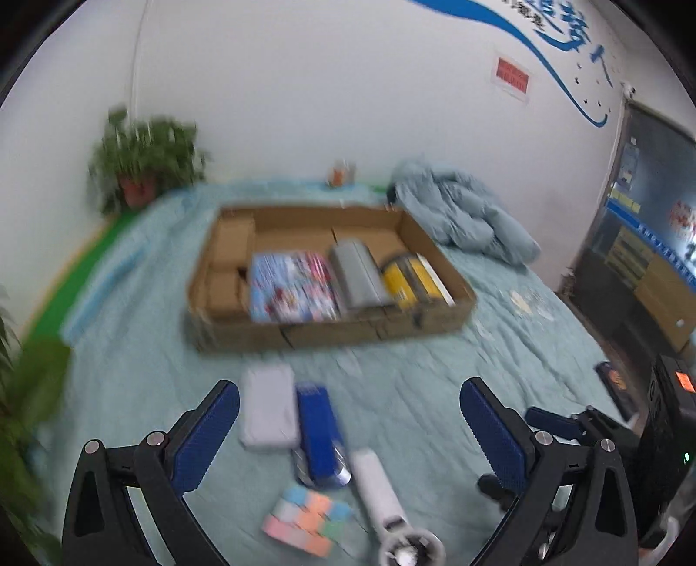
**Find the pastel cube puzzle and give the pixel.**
(305, 518)

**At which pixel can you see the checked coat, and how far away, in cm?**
not in the image

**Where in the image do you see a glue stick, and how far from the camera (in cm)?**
glue stick not found

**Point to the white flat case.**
(268, 405)

